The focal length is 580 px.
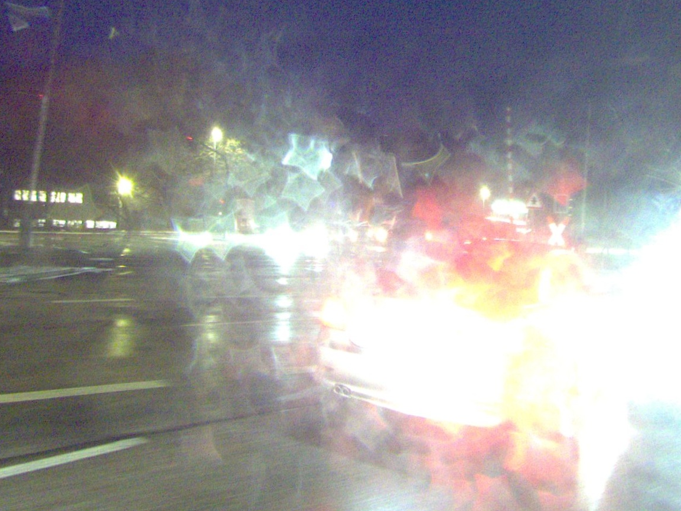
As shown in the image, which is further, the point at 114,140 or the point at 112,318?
the point at 114,140

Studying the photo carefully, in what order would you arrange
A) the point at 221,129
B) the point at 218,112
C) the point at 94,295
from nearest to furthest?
the point at 94,295 < the point at 221,129 < the point at 218,112

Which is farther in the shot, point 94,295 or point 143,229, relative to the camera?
point 143,229

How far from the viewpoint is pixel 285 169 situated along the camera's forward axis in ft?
184

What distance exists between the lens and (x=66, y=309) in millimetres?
9372

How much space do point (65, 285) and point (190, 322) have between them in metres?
4.90

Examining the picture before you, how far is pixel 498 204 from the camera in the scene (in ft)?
69.9

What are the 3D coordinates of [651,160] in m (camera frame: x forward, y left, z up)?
(52.40, -27.15, 8.01)

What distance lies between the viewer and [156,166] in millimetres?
51034

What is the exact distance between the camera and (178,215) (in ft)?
179

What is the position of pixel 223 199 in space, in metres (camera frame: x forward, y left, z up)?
(42.30, 8.65, 3.96)

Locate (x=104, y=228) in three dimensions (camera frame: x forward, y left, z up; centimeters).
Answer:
(4339, 1805, 200)

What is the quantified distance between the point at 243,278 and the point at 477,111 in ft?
35.0

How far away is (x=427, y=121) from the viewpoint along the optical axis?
225 feet

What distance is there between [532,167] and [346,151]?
144 ft

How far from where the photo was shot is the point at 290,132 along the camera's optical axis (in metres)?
55.3

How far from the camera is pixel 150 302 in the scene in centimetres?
1062

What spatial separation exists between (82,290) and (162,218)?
41.7 metres

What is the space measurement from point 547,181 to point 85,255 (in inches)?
650

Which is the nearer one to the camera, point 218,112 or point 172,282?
point 172,282

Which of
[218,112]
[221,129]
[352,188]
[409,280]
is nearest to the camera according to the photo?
[409,280]

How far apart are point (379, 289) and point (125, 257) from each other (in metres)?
18.6

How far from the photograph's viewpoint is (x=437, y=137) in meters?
67.0
